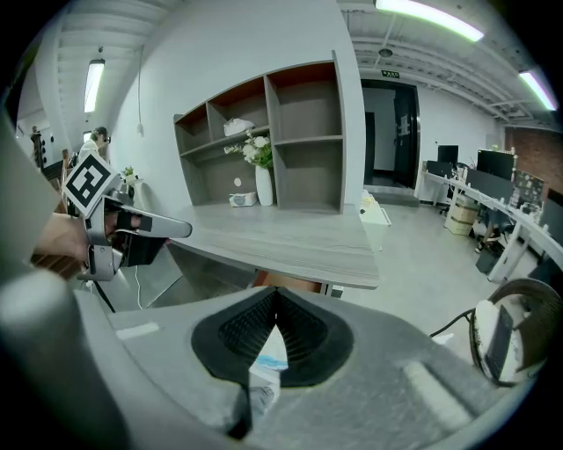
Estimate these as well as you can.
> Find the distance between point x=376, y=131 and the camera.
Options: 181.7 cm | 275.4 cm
275.4 cm
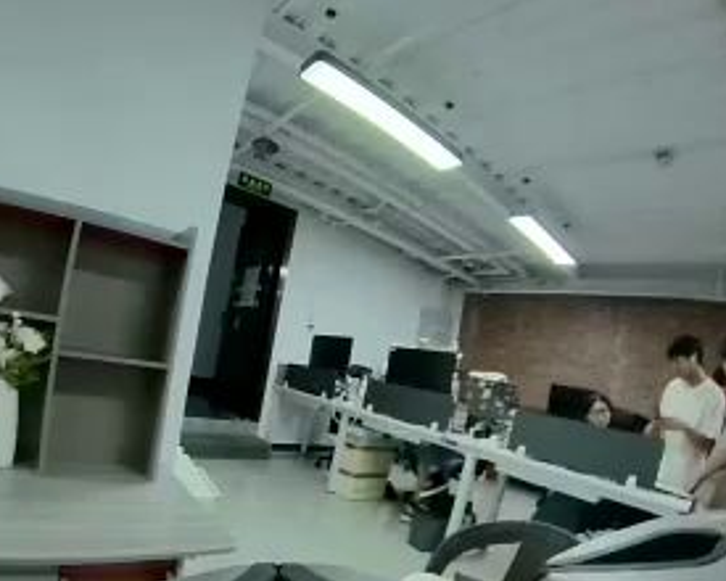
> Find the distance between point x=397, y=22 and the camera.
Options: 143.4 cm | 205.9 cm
205.9 cm
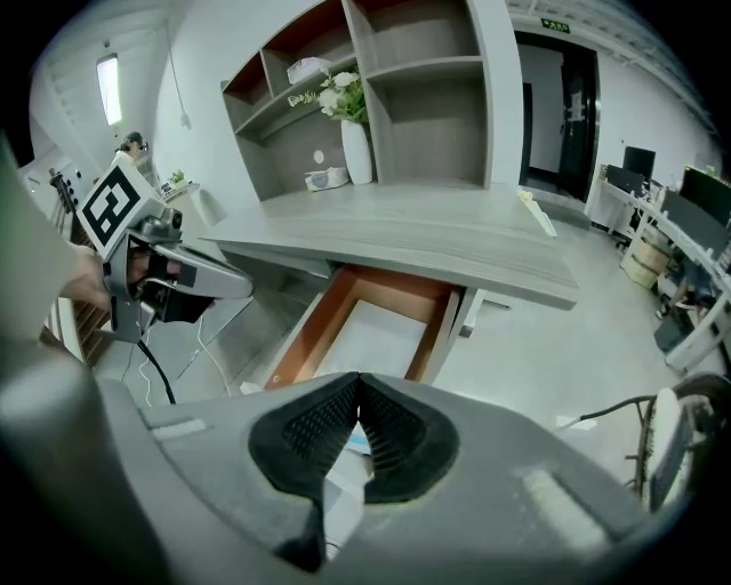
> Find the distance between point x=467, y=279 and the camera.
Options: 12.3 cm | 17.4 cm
12.3 cm
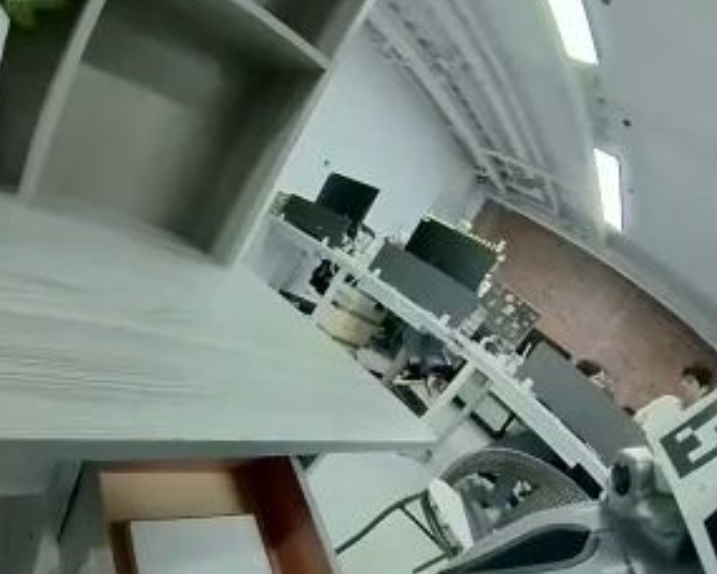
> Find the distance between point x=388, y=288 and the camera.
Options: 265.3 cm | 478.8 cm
265.3 cm
